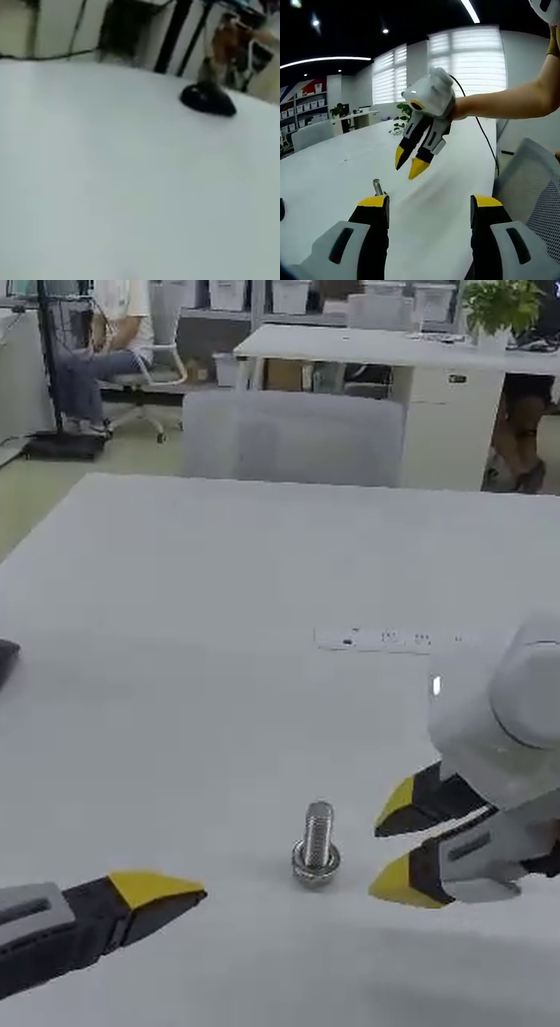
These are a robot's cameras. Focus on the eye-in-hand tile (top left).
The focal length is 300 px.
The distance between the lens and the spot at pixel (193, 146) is 42.1 centimeters.
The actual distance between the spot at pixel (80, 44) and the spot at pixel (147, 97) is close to 184.0 centimeters.
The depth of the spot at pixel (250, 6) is 169.2 centimeters.
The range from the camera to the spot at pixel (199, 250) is 28.3 centimeters.
